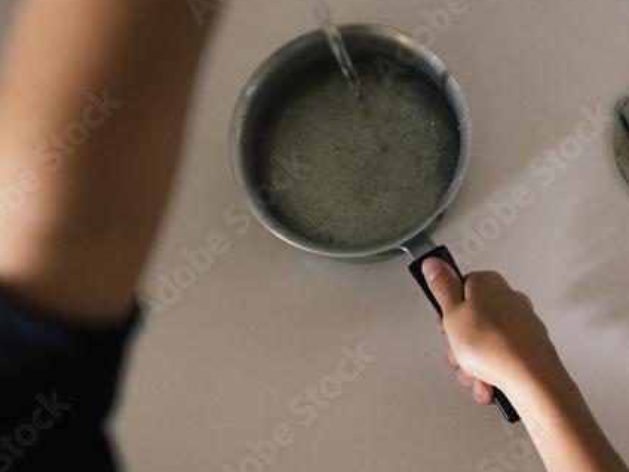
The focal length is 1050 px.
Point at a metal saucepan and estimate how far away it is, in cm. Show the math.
Position in the image: (290, 181)
Endpoints: (287, 45), (509, 419)
Size in pixels = sqrt((509 - 287)^2 + (419 - 45)^2) = 435 px
Physical size ≈ 26.7 cm
Distance from the camera = focal length * physical size / size in pixels = 1050 * 26.7 / 435 = 64.4 cm
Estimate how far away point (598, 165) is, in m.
0.672
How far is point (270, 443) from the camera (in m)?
0.651
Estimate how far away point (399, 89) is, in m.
0.659
